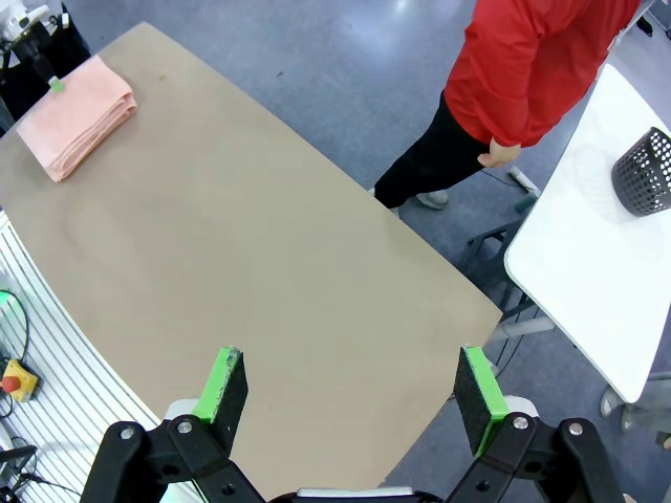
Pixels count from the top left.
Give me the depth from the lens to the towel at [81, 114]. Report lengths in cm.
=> 66.4 cm.
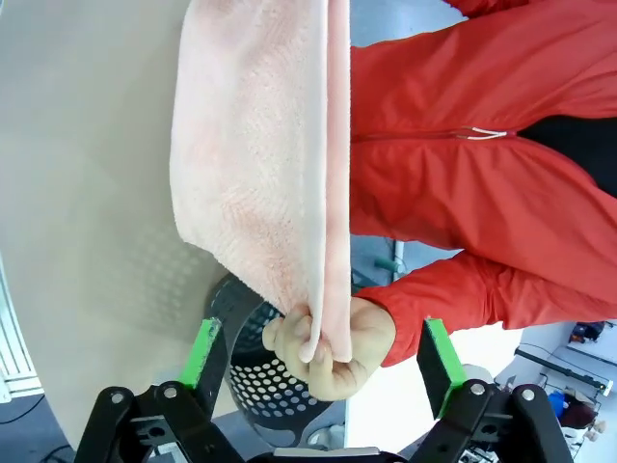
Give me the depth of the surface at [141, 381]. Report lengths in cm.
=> 55.2 cm.
